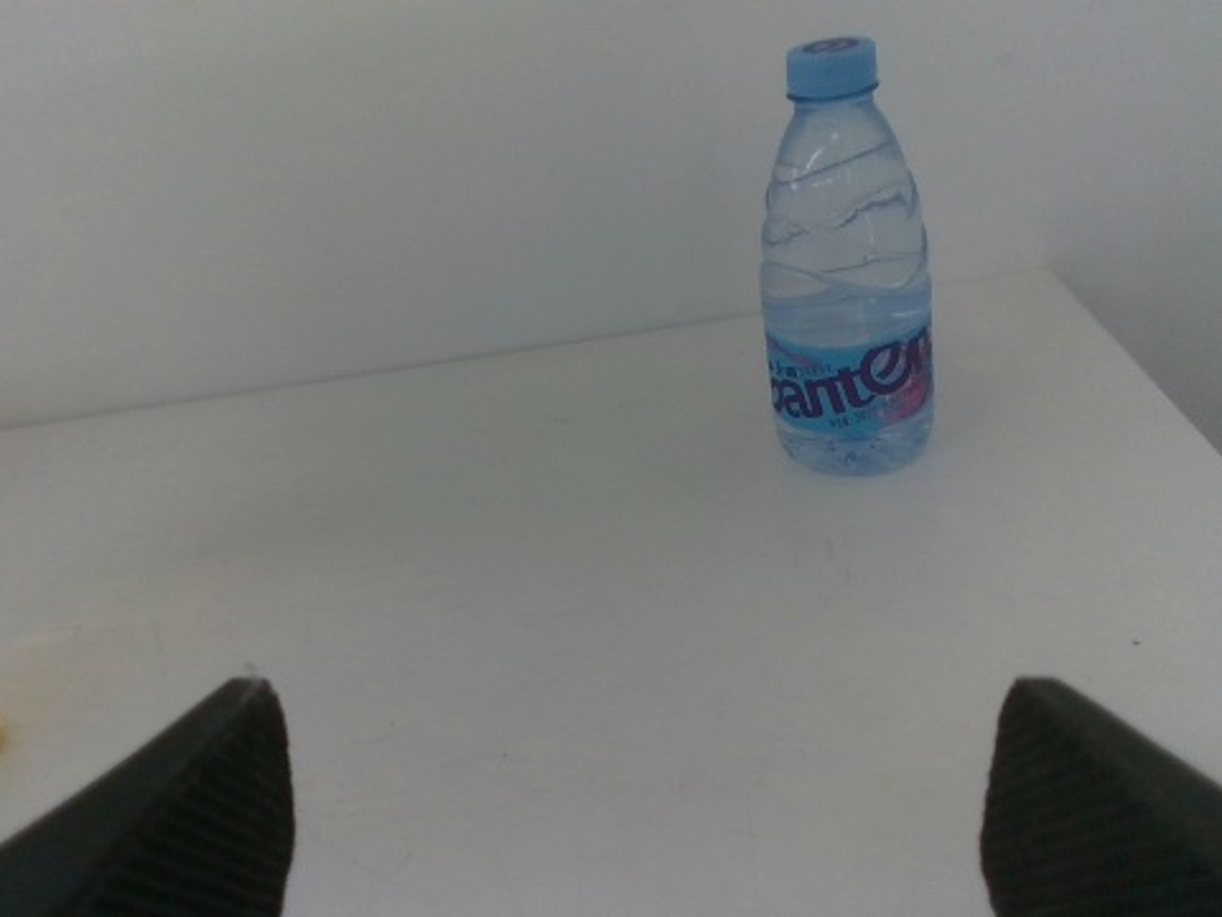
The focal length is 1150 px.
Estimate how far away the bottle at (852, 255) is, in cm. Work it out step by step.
Physical size ≈ 6.0 cm
Edges: (765, 255), (925, 255)
Size in pixels = 925 - 765 = 160 px
Distance = focal length · physical size / size in pixels = 1150 · 6.0 / 160 = 43.1 cm
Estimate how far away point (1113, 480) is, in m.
0.438
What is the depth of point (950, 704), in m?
0.348
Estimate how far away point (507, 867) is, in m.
0.321
